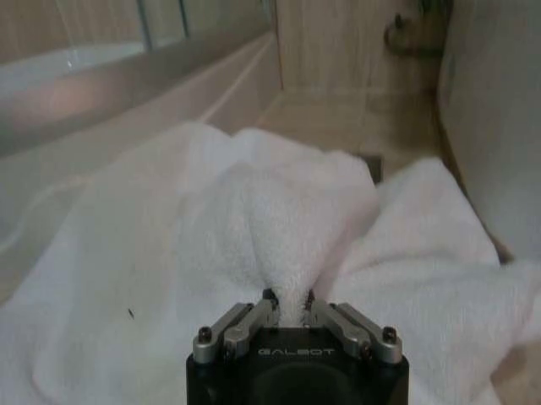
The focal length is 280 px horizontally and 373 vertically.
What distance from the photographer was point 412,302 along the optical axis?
20.1cm

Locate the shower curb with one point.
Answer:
(143, 80)

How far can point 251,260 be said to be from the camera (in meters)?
0.208

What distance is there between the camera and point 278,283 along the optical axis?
187 mm

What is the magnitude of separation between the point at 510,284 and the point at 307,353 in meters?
0.172

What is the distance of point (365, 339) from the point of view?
129mm

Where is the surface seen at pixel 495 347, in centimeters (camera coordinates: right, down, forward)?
(15.0, 7.1, 18.4)

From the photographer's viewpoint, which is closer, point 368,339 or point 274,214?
point 368,339

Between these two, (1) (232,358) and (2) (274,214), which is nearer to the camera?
(1) (232,358)

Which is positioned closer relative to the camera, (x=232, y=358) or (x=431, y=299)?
(x=232, y=358)

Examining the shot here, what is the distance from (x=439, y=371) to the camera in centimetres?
17.9

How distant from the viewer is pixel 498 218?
301 millimetres

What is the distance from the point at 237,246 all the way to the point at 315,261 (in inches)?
2.45

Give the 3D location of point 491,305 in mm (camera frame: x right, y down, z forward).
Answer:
(154, 52, 192)

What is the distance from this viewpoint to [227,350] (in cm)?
12.6

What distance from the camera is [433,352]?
0.606 ft

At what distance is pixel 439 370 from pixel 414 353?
0.051 feet

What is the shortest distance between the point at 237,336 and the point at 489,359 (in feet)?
0.567
